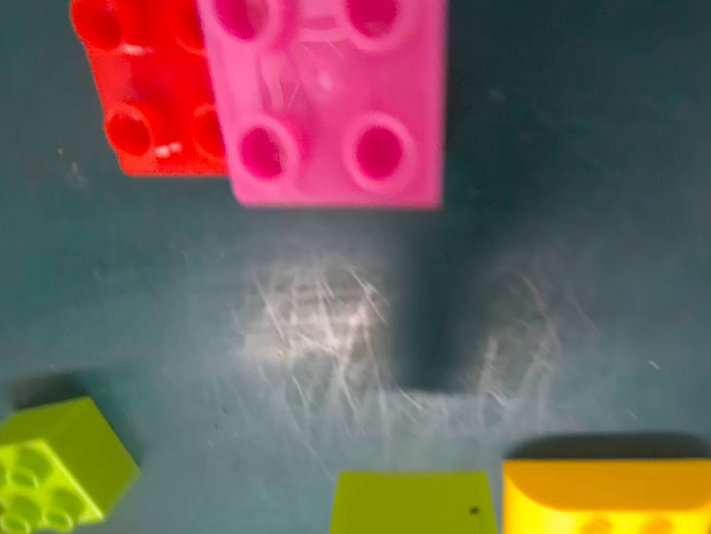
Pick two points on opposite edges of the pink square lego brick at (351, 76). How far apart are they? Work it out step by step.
True size ≈ 3.2 cm
Endpoints: (211, 76), (444, 76)
Size in the image = 444 − 211 = 233 px
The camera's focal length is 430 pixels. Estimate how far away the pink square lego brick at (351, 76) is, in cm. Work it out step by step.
Depth = focal length × true size ÷ size in the image = 430 × 3.2 ÷ 233 = 5.9 cm
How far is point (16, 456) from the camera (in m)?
0.13
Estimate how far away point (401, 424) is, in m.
0.14
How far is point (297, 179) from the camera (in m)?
0.07
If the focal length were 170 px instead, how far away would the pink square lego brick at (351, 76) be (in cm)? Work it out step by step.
Depth = focal length × true size ÷ size in the image = 170 × 3.2 ÷ 233 = 2.3 cm
